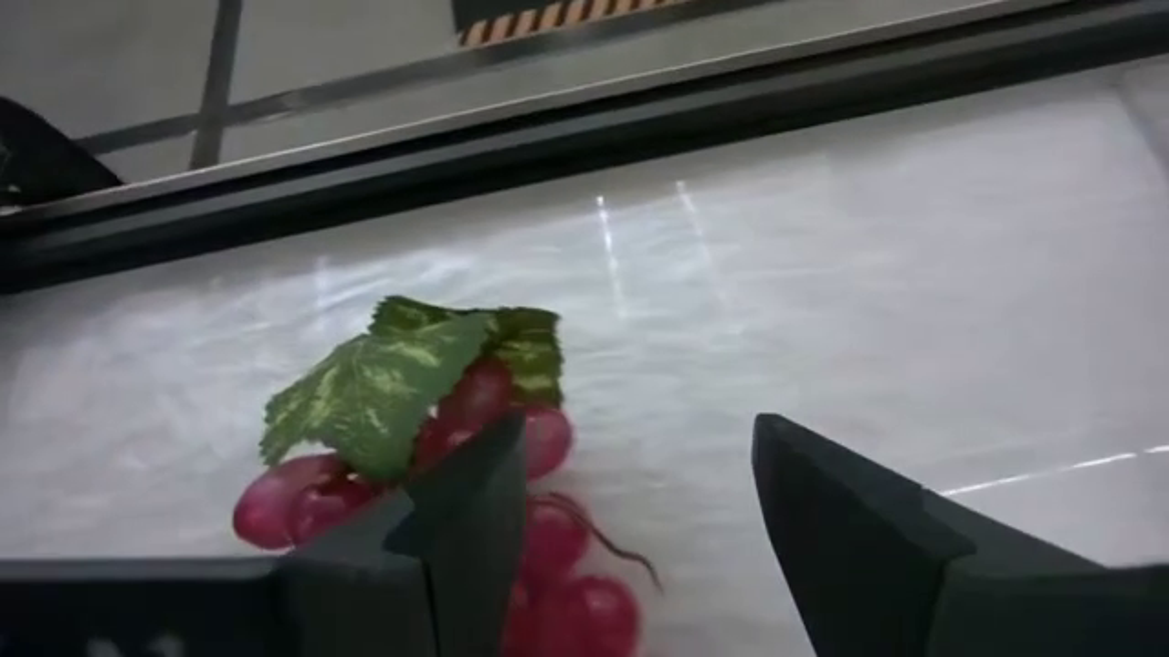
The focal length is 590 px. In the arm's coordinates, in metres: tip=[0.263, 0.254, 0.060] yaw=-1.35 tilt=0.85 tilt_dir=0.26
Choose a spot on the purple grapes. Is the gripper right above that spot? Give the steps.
Purple grapes: at (552, 541)
Spot straight below the gripper: (639, 500)
Offset right in the picture ~ -0.018 m
Offset up in the picture ~ -0.016 m
Picture right, in the arm's axes = (cos(yaw), sin(yaw)) = (cos(-1.35), sin(-1.35)) = (0.219, -0.976)
Picture up, in the arm's axes = (-sin(yaw), cos(yaw)) = (0.976, 0.219)
Move = offset right * picture right + offset up * picture up = -0.018 * (0.219, -0.976) + (-0.016) * (0.976, 0.219) = (-0.020, 0.014) m
Target = tip + move = (0.263, 0.254) + (-0.020, 0.014) = (0.243, 0.268) m
Length of the move = sqrt((-0.020)**2 + 0.014**2) = 0.024 m
Lined up (within 0.02 m)? 0.024 >= 0.02, so no
